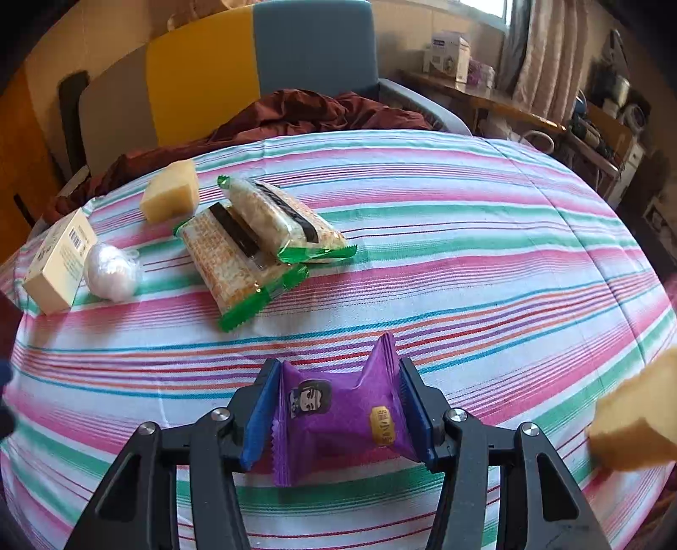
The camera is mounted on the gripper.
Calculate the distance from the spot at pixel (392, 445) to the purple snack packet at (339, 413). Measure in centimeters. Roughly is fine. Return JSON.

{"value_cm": 2}

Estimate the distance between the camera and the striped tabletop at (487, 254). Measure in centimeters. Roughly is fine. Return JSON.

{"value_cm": 17}

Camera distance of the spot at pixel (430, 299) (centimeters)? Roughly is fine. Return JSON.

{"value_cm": 15}

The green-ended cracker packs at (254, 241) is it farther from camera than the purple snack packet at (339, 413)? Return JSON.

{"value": true}

